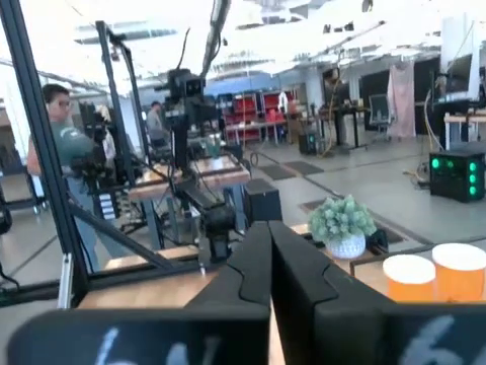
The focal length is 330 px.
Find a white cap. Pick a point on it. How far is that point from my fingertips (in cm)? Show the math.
Where the fingertips would meet: pixel (274, 236), depth ≈ 10.9 cm
White cap: pixel (408, 269), depth ≈ 31.2 cm
Forward = object depth - fingertip depth = 31.2 - 10.9 = 20.3 cm
Right of the fingertips ≈ 15.0 cm
Down from the fingertips ≈ 6.7 cm
Straight-line distance = √(forward² + right² + down²) = √(20.3² + 15.0² + 6.7²) = 26.1 cm
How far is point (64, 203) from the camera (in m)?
0.778
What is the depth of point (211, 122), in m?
0.786
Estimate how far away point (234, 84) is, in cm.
543.7
